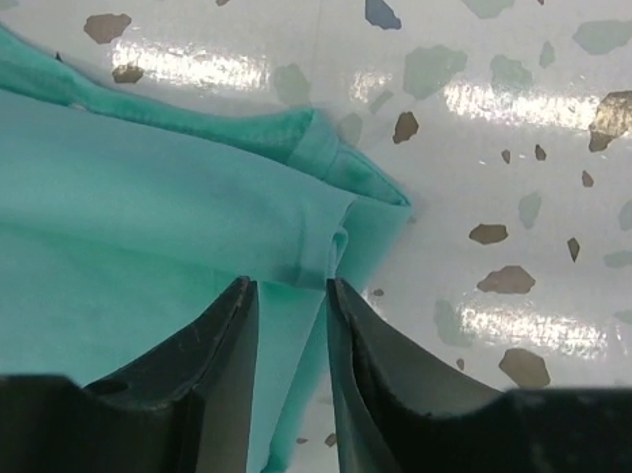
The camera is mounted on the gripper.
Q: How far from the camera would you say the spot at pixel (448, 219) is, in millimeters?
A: 210 mm
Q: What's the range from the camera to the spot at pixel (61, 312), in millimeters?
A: 200 mm
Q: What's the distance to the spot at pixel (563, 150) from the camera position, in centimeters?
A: 19.8 cm
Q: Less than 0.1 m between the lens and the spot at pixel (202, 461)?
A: Yes
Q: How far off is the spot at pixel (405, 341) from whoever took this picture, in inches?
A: 3.9 in
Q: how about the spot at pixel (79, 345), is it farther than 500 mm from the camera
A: No
